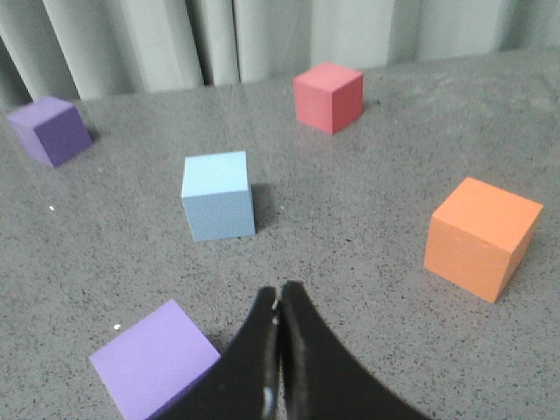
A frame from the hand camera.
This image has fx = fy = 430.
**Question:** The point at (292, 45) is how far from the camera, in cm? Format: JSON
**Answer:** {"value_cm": 67.8}

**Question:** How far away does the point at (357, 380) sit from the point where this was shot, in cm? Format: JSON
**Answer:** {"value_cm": 7.0}

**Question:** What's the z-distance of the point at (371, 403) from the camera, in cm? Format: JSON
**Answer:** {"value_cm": 6.3}

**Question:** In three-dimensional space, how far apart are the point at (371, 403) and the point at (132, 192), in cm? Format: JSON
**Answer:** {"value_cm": 46.1}

